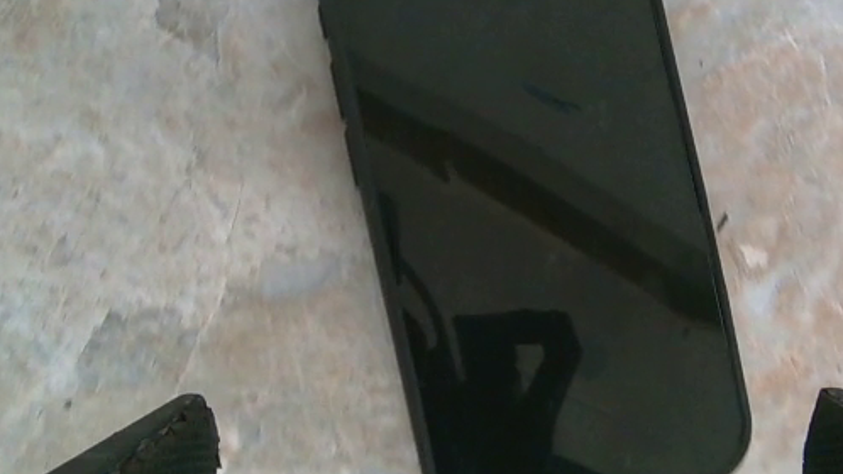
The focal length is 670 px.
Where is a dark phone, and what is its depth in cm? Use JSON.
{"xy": [506, 75], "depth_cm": 13.9}
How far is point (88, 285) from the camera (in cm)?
12.4
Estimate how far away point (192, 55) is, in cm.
13.3
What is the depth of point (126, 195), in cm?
12.7
